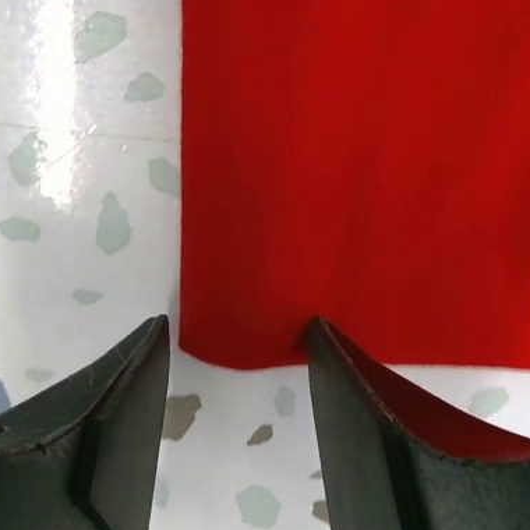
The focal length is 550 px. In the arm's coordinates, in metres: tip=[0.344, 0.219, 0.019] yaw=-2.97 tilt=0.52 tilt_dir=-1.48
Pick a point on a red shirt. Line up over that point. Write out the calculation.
Red shirt: at (426, 131)
Where the gripper would land: (235, 314)
Error right in the image ~ 0.049 m
Error up in the image ~ 0.051 m
Image right, in the arm's axes = (cos(yaw), sin(yaw)) = (cos(-2.97), sin(-2.97)) = (-0.985, -0.171)
Image up, in the arm's axes = (-sin(yaw), cos(yaw)) = (0.171, -0.985)
Move = error right * image right + error up * image up = 0.049 * (-0.985, -0.171) + 0.051 * (0.171, -0.985) = (-0.040, -0.059) m
Goal = tip + move = (0.344, 0.219) + (-0.040, -0.059) = (0.304, 0.160) m
Distance to move = sqrt((-0.040)**2 + (-0.059)**2) = 0.071 m
Lined up already (within 0.02 m)? 0.071 >= 0.02, so no
